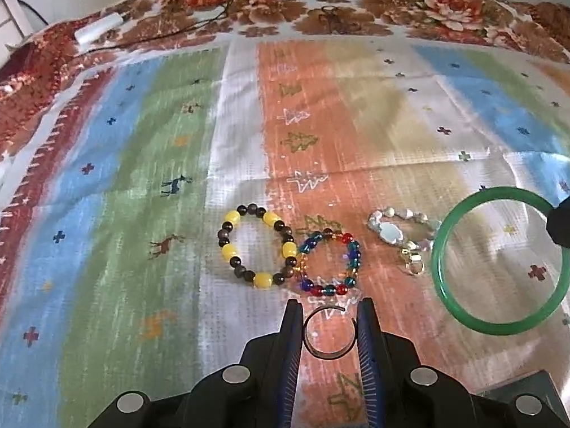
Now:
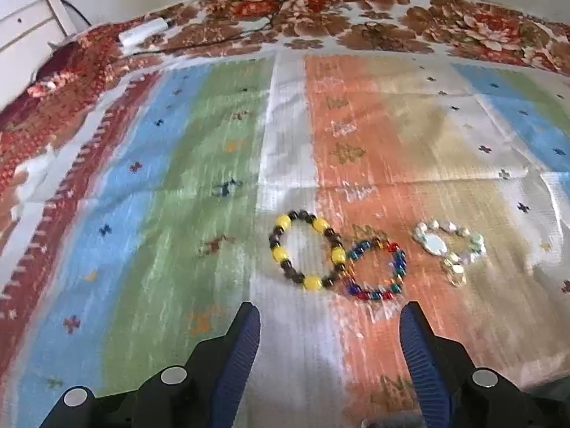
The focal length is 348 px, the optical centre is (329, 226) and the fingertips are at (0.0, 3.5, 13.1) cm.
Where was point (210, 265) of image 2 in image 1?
[159, 267]
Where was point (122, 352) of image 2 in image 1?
[78, 363]
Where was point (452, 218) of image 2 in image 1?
[410, 204]
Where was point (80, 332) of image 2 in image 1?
[38, 345]
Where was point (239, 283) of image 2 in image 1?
[189, 284]
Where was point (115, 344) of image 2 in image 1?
[71, 355]
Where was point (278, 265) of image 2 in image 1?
[227, 264]
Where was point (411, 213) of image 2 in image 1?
[366, 201]
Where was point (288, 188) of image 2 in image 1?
[238, 181]
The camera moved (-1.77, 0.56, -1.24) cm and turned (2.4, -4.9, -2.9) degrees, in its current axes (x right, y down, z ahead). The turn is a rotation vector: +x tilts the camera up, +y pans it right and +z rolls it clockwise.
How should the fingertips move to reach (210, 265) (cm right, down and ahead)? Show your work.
Match in image 1: (159, 267)
Lens distortion: too large to triangulate
Depth ≈ 29.3 cm
Right of the camera ≈ -10.5 cm
Down from the camera ≈ 3.4 cm
Offset = (right, down, depth) − fingertips = (-10.5, 3.4, 29.3) − (0.0, 3.5, 13.1) = (-10.5, -0.1, 16.2) cm
Would closing now pinch that exact spot? no
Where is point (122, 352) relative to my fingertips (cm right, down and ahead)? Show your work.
Match in image 1: (78, 363)
Lens distortion: too large to triangulate
Depth ≈ 22.5 cm
Right of the camera ≈ -16.2 cm
Down from the camera ≈ 9.8 cm
Offset = (right, down, depth) − fingertips = (-16.2, 9.8, 22.5) − (0.0, 3.5, 13.1) = (-16.2, 6.3, 9.4) cm
Would closing now pinch that exact spot? no
